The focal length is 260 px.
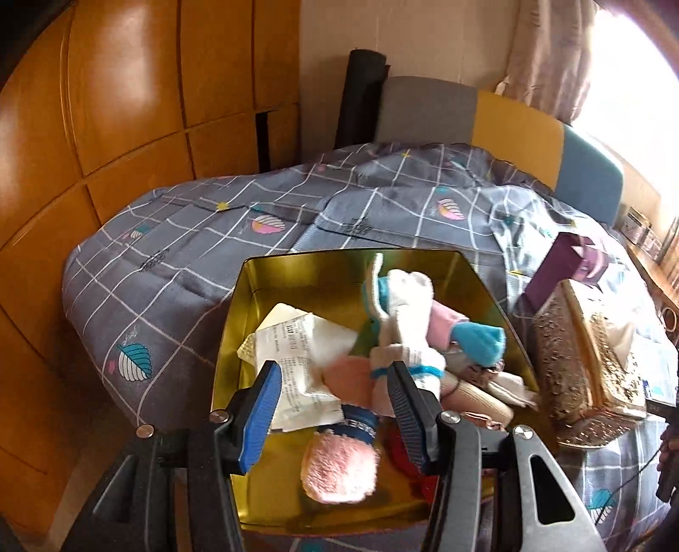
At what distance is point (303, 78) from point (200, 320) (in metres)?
1.396

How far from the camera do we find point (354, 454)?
6.15 inches

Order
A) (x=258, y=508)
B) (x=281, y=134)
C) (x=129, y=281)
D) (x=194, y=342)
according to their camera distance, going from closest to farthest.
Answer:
(x=258, y=508), (x=194, y=342), (x=129, y=281), (x=281, y=134)

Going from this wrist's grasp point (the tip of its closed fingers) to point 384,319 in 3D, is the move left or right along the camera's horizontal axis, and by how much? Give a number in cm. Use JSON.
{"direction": "right", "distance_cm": 3.6}

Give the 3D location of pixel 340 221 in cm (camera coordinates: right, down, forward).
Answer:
(1.1, -13.1, 44.6)

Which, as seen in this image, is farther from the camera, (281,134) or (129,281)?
(281,134)

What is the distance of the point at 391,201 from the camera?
477 mm

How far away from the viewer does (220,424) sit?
0.070 meters

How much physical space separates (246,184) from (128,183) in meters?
0.382

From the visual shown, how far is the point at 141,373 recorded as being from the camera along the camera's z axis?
23.5cm

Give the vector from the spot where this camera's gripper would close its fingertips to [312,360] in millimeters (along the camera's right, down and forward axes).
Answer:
(-18, 20, 87)

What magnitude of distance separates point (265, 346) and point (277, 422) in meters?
0.065

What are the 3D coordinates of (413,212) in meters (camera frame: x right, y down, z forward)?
(0.155, -0.164, 0.476)

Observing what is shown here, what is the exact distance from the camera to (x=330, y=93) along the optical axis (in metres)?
1.047

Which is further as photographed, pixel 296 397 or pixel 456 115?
pixel 456 115

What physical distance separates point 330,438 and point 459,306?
0.772 feet

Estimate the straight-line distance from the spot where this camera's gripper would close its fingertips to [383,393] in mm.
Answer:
63

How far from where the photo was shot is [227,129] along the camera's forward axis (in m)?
0.795

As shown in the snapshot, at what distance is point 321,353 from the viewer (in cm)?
22.9

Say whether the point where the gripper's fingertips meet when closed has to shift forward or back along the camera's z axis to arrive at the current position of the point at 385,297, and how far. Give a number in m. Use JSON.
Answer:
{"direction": "forward", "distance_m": 0.063}

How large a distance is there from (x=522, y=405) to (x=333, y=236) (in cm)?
35.7

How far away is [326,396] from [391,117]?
1042 millimetres

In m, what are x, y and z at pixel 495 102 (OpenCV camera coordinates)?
(0.611, -0.733, 0.633)

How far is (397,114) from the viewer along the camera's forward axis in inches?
32.31

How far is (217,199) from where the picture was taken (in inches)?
21.11

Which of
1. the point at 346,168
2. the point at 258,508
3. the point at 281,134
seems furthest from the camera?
the point at 281,134

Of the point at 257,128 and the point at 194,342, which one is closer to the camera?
the point at 194,342
